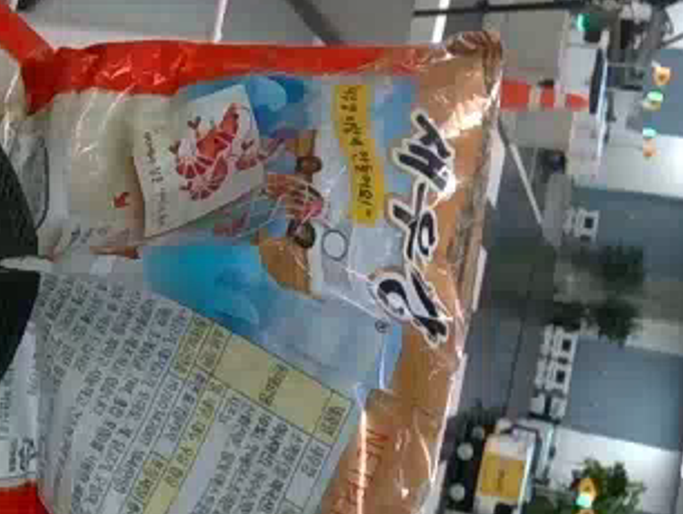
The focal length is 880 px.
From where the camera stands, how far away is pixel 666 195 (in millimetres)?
8080

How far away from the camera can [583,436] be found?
8.19 m

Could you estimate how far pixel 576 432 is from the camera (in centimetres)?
822.3

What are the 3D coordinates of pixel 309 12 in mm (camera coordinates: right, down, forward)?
(-41, -307, 1102)

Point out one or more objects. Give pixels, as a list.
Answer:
- beige-and-red snack bag (277, 208)

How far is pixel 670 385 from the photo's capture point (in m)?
7.94

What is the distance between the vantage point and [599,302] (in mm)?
8274

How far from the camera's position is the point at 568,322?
328.36 inches

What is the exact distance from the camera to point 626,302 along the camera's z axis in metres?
8.17

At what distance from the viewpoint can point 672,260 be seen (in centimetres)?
803.6
